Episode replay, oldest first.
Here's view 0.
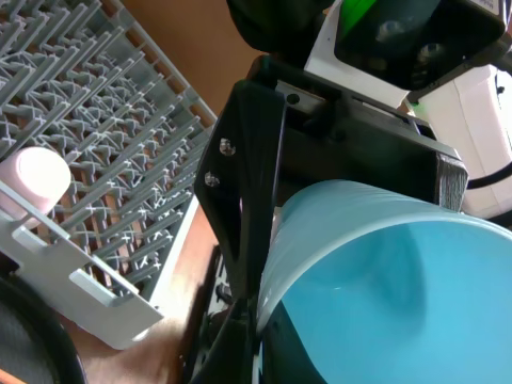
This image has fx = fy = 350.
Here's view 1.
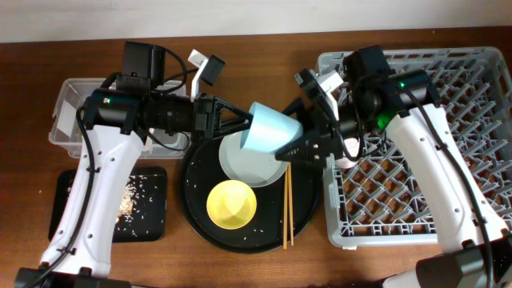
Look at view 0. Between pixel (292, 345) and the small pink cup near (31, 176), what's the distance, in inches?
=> 14.2 inches
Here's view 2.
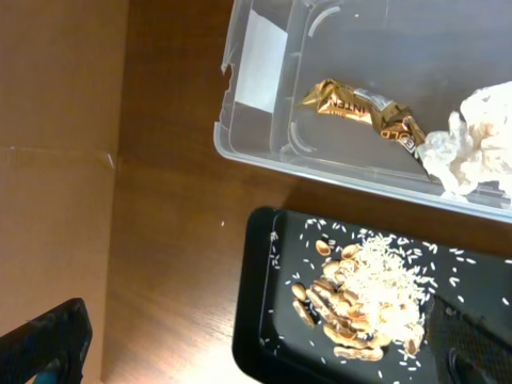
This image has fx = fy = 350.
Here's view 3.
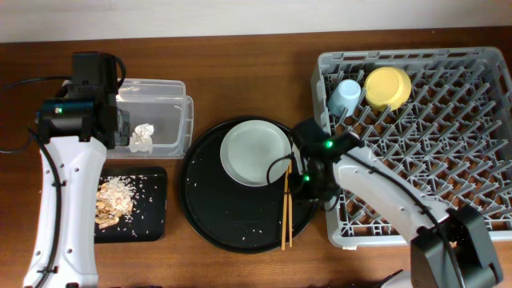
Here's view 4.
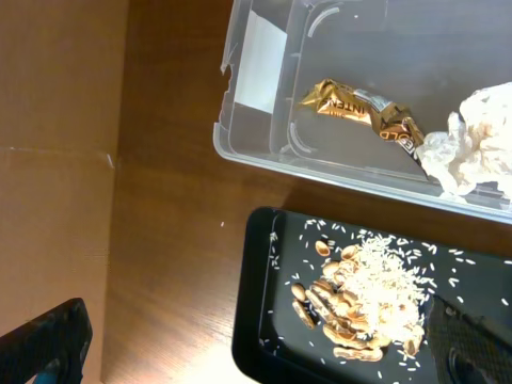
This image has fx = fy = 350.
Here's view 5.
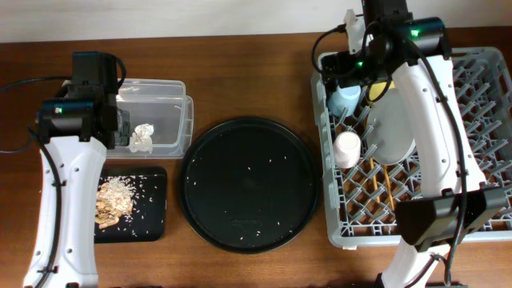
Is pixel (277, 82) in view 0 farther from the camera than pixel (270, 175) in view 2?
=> no
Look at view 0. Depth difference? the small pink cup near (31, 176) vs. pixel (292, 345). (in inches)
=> 10.9 inches
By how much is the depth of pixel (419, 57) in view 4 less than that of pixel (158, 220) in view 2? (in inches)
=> 7.8 inches
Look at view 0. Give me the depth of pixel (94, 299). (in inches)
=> 15.4 inches
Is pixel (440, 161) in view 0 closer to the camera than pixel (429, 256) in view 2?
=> yes
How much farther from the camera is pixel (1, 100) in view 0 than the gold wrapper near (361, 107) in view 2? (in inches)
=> 5.6 inches
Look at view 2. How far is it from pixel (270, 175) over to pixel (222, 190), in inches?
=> 2.8 inches
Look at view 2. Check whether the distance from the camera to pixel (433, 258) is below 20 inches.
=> yes
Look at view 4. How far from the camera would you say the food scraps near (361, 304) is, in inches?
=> 13.0 inches
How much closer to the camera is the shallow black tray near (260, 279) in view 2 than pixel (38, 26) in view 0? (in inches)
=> 3.3 inches
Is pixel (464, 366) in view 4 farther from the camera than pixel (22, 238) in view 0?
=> no
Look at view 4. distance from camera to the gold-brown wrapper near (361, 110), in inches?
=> 12.5 inches
